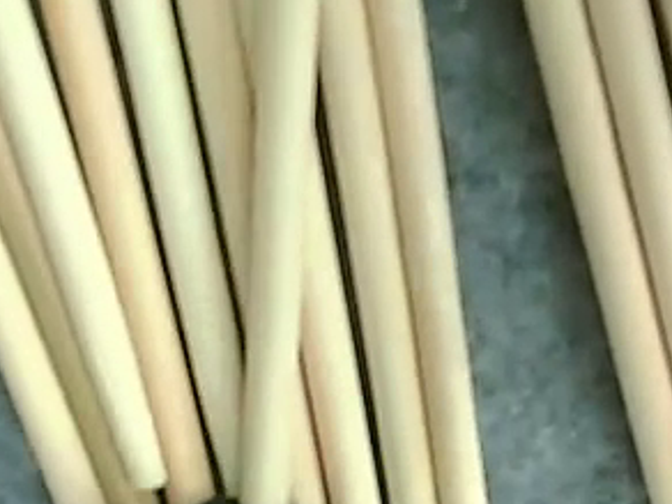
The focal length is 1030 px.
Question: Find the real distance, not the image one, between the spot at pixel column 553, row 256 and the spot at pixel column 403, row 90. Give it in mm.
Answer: approx. 25 millimeters

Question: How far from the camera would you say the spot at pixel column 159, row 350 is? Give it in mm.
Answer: approx. 116 millimeters

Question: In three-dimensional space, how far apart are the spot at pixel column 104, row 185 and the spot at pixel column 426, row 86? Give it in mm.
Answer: approx. 35 millimeters

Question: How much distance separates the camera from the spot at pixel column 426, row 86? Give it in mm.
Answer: approx. 109 millimeters

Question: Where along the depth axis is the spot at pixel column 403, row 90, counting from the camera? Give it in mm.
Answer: approx. 108 millimeters

